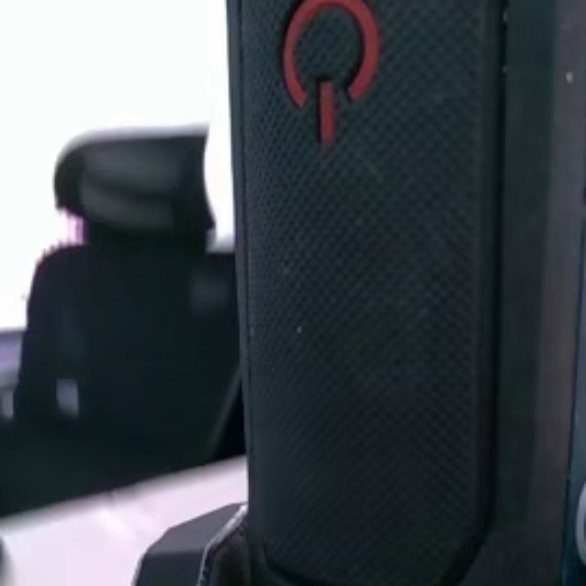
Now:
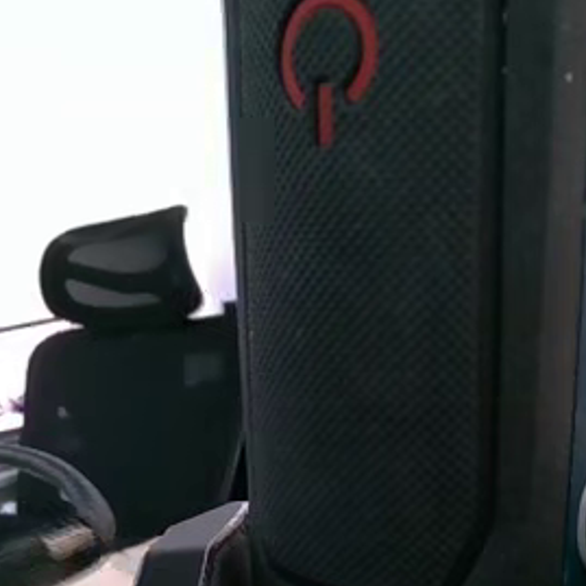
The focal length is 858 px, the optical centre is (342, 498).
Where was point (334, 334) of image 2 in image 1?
on the gripper
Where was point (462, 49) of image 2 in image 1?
on the gripper
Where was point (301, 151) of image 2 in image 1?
on the gripper
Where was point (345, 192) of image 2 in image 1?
on the gripper
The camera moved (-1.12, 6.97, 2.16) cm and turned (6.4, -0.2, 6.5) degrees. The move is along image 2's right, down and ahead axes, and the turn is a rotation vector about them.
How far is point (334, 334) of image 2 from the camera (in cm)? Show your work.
Same point in image 1: it moves with the camera, so can't triangulate
Depth ≈ 7.0 cm
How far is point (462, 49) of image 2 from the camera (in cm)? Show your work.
Same point in image 1: it moves with the camera, so can't triangulate
Depth ≈ 6.0 cm
